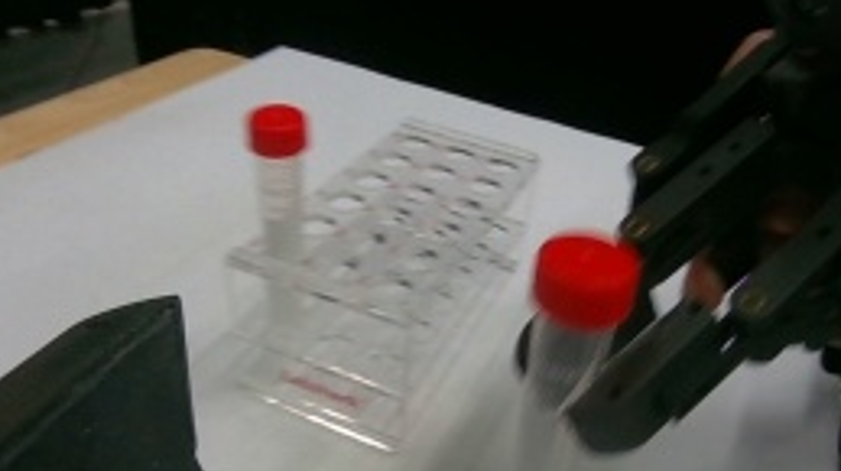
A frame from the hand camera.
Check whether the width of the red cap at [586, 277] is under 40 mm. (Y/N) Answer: Y
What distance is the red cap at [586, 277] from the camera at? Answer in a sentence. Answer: In this image, the depth of the red cap at [586, 277] is roughly 140 mm.
